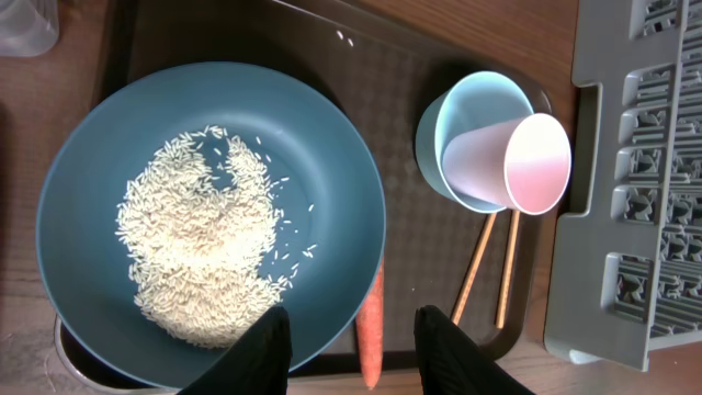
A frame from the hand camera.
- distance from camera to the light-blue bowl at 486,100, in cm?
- 32.2 cm.
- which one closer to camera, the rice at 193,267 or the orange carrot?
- The rice.
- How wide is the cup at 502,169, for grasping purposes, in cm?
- 6.9 cm.
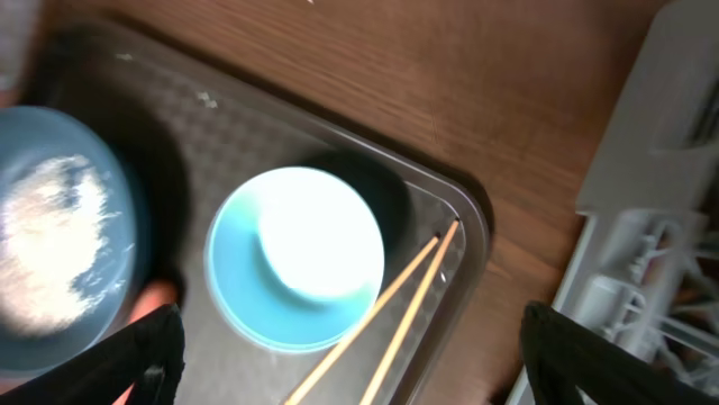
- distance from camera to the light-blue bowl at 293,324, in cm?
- 25.9 cm.
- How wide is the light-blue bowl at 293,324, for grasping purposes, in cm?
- 11.9 cm.
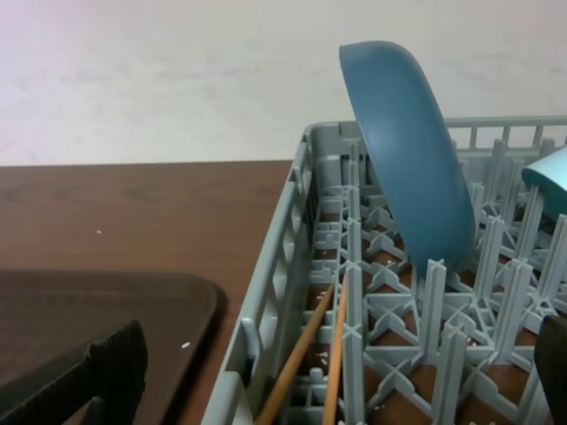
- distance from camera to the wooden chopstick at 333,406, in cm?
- 23.4 cm.
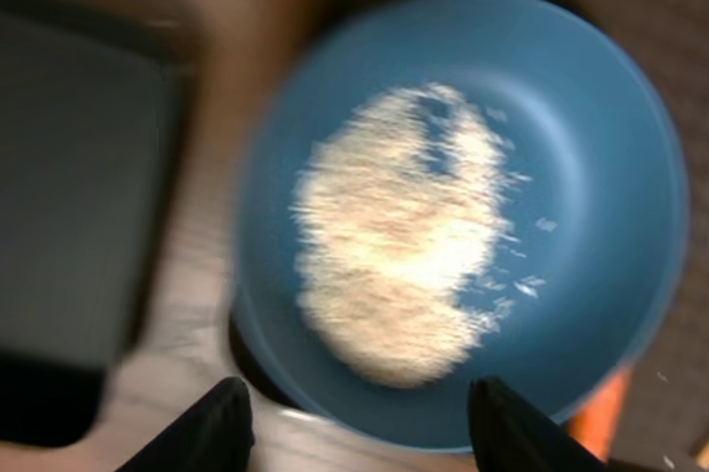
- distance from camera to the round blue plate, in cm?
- 21.1 cm.
